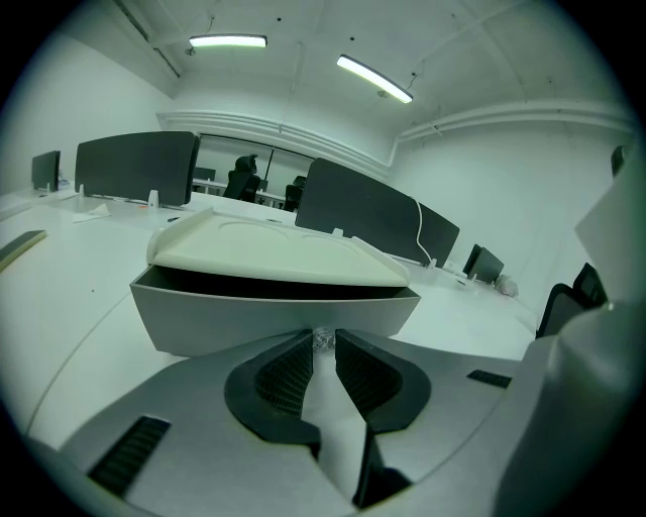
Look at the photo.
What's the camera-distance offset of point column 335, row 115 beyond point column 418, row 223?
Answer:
About 1.72 m.
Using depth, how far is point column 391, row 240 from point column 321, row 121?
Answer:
About 3.01 m.
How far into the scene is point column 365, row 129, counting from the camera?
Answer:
About 2.46 m.
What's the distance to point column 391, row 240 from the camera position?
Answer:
About 0.56 m.
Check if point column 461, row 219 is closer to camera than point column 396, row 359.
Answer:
No.
